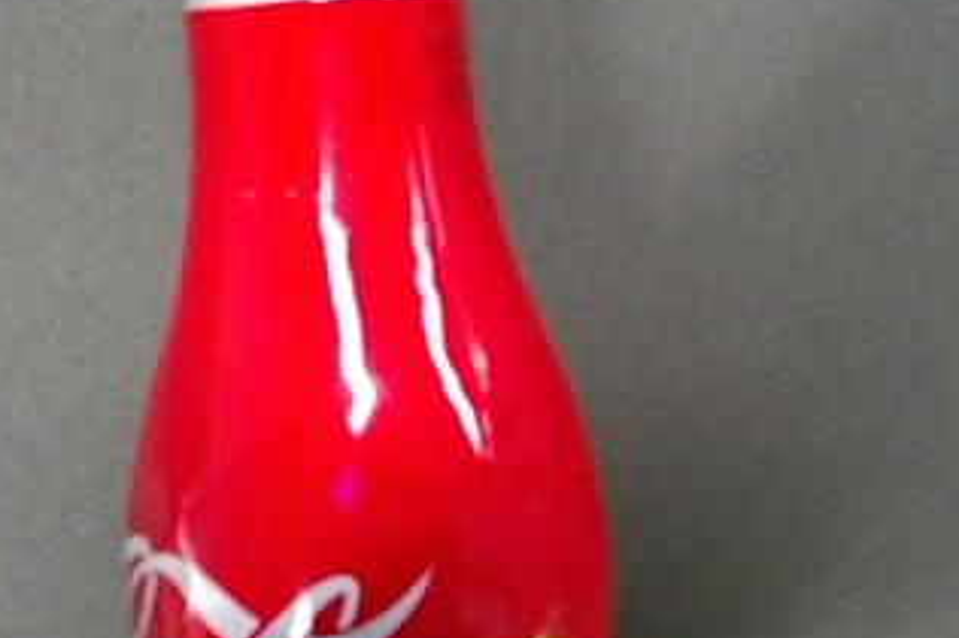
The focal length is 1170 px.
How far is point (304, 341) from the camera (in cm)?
9.9
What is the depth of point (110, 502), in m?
0.151
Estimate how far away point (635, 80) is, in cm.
14.4
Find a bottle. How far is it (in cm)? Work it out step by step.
Pixel: (371, 554)
Endpoints: (153, 394), (569, 394)
Apparent size = 569 - 153 = 416 px
True size ≈ 3.8 cm
Distance from the camera = focal length * true size / apparent size = 1170 * 3.8 / 416 = 10.7 cm
